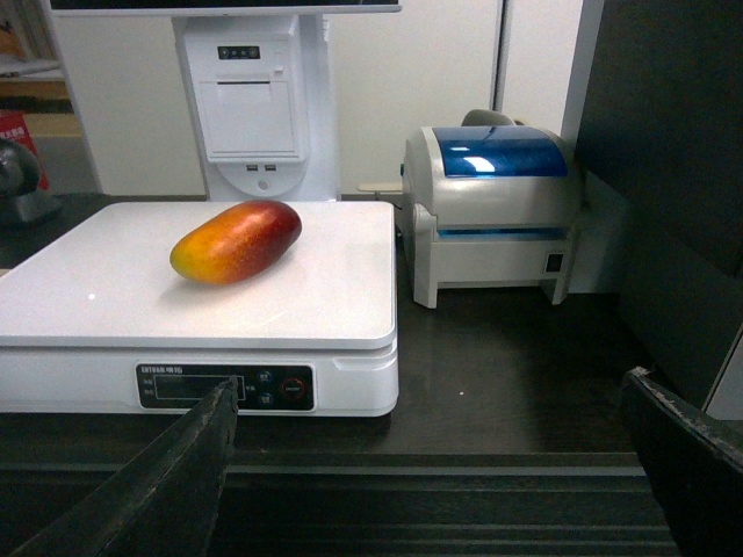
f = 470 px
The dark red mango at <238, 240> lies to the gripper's left.
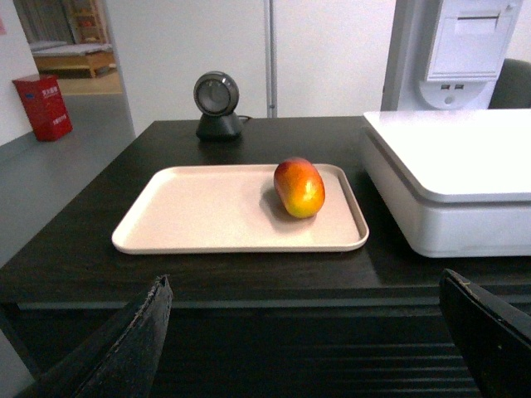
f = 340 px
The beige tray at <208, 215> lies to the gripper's left.
